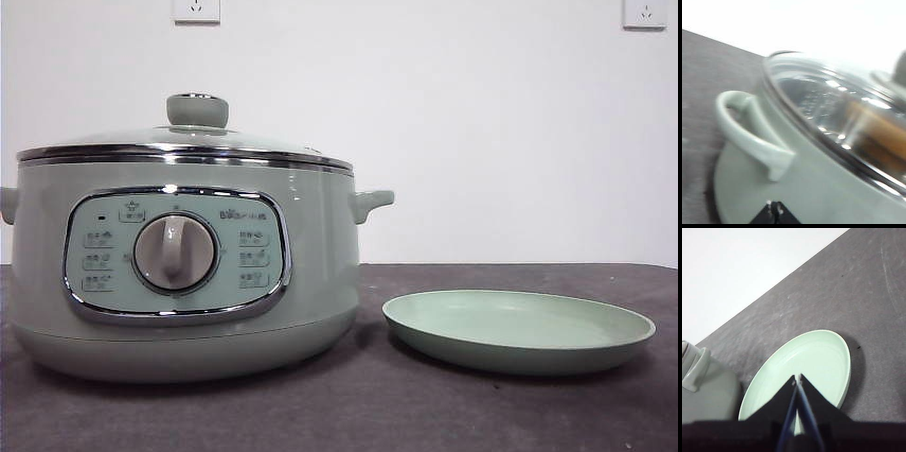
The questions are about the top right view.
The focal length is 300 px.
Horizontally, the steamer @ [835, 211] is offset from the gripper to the right.
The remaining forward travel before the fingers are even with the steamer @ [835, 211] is 3.6 centimetres.
